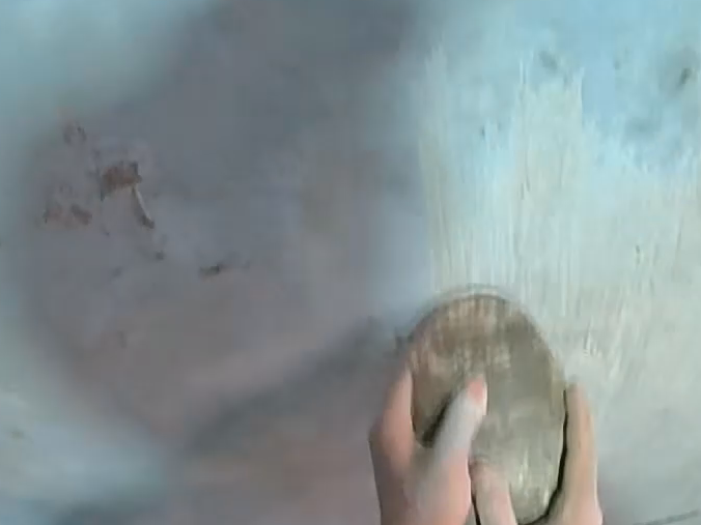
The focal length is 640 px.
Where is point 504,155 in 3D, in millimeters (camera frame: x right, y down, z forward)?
(86, -63, 355)

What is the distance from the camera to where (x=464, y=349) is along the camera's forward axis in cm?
42.0

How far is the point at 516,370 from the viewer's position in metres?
0.413

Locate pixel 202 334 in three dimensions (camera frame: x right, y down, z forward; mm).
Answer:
(-116, 52, 483)

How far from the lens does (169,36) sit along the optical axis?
0.304 meters

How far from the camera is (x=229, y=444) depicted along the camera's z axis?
631mm

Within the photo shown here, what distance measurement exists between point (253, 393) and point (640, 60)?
412 millimetres

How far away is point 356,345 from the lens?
49.1 centimetres

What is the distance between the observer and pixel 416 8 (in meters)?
0.295

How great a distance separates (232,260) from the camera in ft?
1.381

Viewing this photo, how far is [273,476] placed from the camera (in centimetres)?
67.0

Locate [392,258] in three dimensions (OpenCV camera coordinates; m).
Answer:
(0.028, -0.002, 0.424)

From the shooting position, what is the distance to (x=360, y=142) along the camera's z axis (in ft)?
1.162
